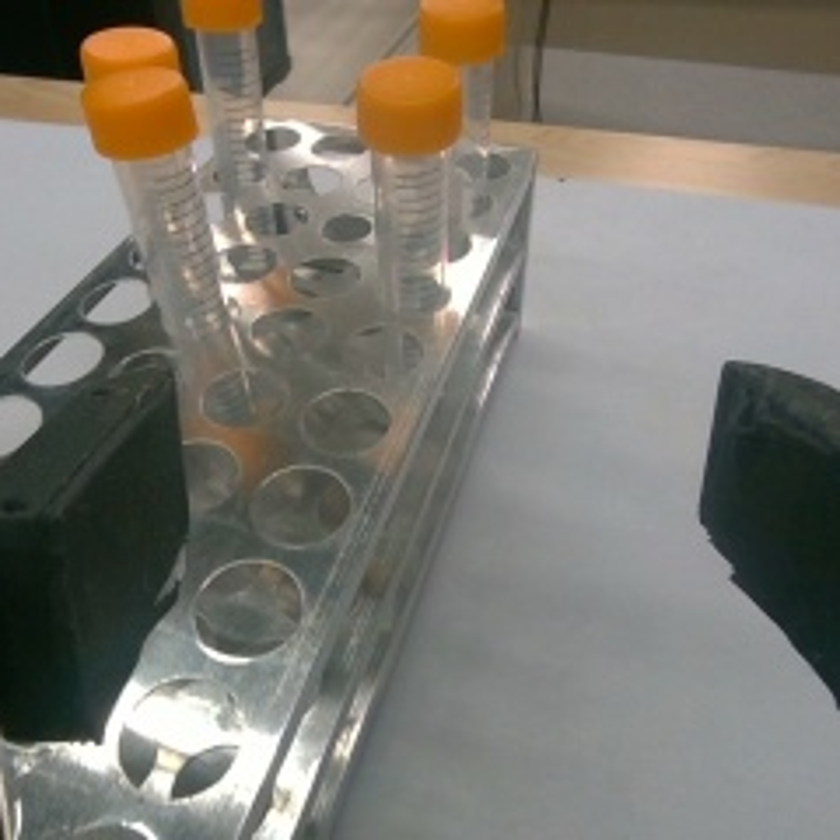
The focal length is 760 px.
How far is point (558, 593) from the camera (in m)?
0.216
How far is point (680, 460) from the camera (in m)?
0.250
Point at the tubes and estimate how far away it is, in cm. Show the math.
Position in the image: (148, 120)
Opposite edges: (127, 72), (213, 372)
Span in the image = √((213 − 127)² + (372 − 72)²) = 312 px
Actual span ≈ 6.4 cm
Depth = focal length × actual span / span in the image = 760 × 6.4 / 312 = 15.6 cm
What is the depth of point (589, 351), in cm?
28.9
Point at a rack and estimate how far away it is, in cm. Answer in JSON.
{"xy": [306, 505], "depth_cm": 14.5}
